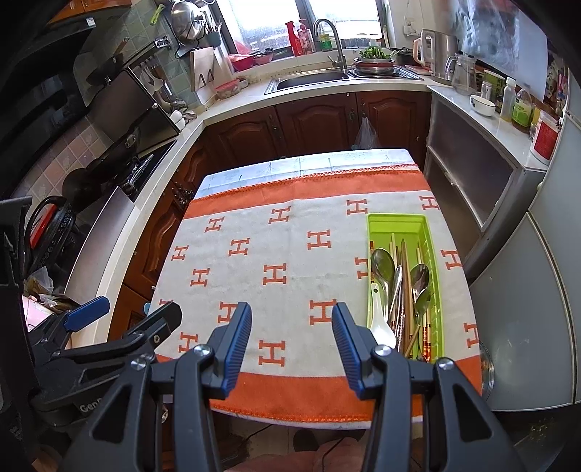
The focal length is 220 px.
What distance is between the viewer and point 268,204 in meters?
0.534

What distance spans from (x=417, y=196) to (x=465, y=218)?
504mm

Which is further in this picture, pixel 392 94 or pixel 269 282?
pixel 392 94

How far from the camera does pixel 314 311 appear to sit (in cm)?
36.1

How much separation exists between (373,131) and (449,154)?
1.227 feet

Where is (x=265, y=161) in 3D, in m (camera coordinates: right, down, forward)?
(-0.132, -0.459, 1.077)

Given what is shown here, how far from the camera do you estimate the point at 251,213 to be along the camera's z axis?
1.745 ft

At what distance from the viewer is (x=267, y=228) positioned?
49.0cm

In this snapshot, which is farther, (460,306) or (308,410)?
(460,306)

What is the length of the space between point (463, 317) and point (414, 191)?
30.4 cm

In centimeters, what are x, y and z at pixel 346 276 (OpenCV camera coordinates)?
(9.8, 4.7, 38.2)

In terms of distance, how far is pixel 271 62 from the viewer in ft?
3.366

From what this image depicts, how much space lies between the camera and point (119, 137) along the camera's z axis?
0.794m

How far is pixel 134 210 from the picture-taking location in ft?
1.767

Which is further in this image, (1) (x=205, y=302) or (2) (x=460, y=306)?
(1) (x=205, y=302)

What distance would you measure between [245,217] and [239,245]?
0.081m

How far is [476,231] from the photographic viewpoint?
0.624 m

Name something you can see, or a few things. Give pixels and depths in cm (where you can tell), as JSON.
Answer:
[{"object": "white ceramic spoon", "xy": [381, 323], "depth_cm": 30.9}, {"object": "sink", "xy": [308, 80]}, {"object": "table", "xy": [308, 163], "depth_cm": 60.3}, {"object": "long green tray", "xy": [430, 256], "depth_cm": 32.6}, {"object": "grey appliance", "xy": [471, 182], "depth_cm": 59.7}]
